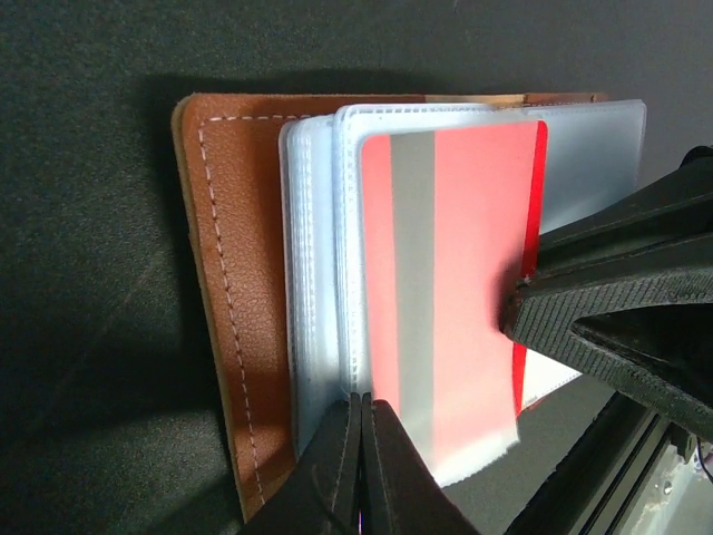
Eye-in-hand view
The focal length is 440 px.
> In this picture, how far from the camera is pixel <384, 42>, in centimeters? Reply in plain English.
Pixel <384, 42> is at a depth of 9.9 centimeters.
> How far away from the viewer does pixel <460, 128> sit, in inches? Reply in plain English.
In this image, the depth of pixel <460, 128> is roughly 3.5 inches.
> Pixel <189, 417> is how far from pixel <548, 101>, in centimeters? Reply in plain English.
Taking depth into account, pixel <548, 101> and pixel <189, 417> are 12.9 centimeters apart.
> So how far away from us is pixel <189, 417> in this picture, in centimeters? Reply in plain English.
Pixel <189, 417> lies at roughly 8.0 centimeters from the camera.
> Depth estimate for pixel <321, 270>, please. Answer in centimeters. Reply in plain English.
Pixel <321, 270> lies at roughly 8.0 centimeters from the camera.
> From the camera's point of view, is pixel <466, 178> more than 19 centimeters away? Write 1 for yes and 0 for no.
0
